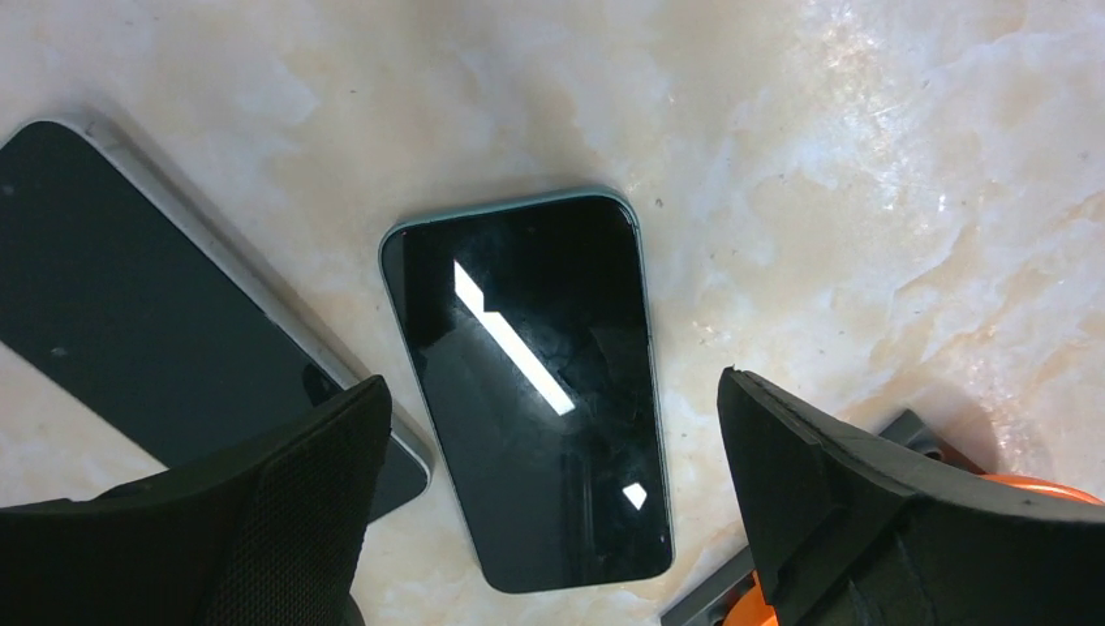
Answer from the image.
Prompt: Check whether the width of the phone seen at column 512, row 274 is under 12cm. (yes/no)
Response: Yes.

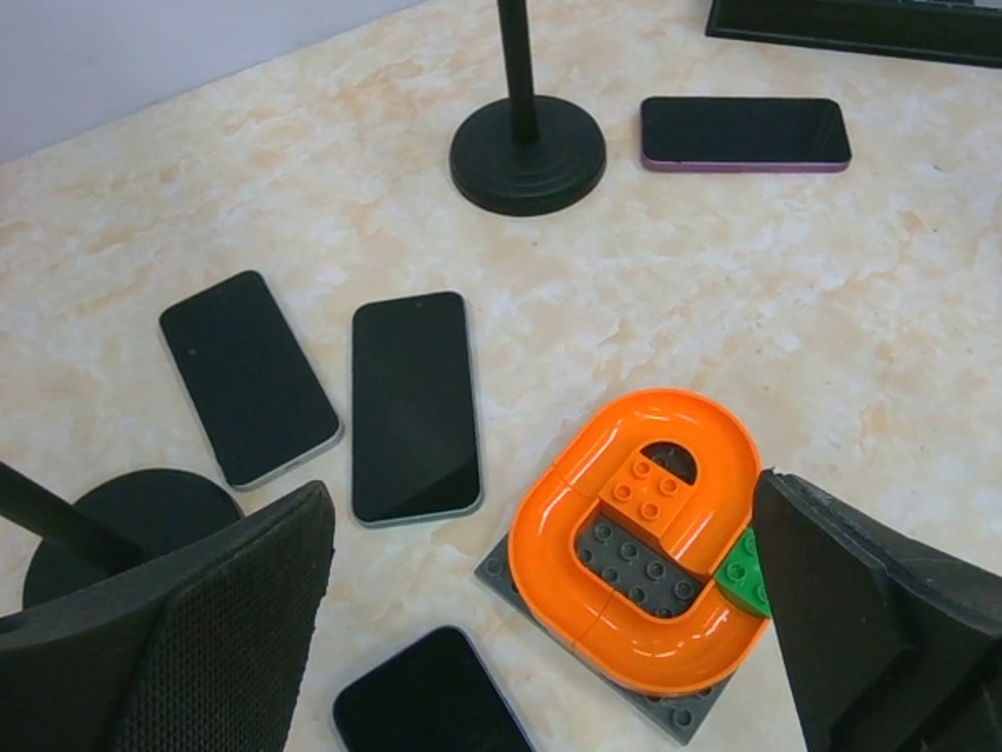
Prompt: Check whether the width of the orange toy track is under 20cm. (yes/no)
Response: Yes.

